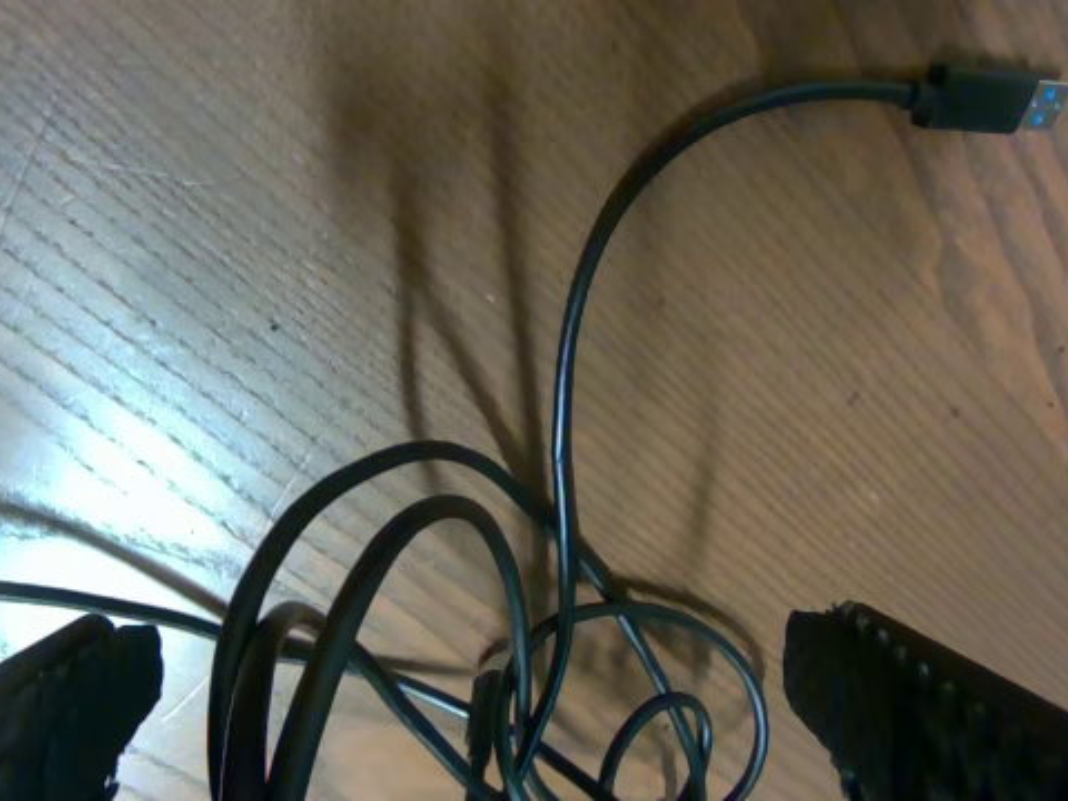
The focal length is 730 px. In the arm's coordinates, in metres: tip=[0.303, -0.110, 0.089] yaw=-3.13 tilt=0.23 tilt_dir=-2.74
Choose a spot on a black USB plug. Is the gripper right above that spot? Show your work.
Black USB plug: pixel (986, 101)
Going straight down, the gripper lands at: (388, 395)
Gap right in the picture ≈ 0.158 m
Gap up in the picture ≈ 0.073 m
Picture right, in the arm's axes = (cos(yaw), sin(yaw)) = (cos(-3.13), sin(-3.13)) = (-1.000, -0.012)
Picture up, in the arm's axes = (-sin(yaw), cos(yaw)) = (0.012, -1.000)
Move = gap right × picture right + gap up × picture up = 0.158 × (-1.000, -0.012) + 0.073 × (0.012, -1.000) = (-0.157, -0.075) m
New position = tip + move = (0.303, -0.110) + (-0.157, -0.075) = (0.146, -0.185) m
Distance to move = √((-0.157)² + (-0.075)²) = 0.174 m
Lined up (within 0.02 m)? 0.174 ≥ 0.02, so no
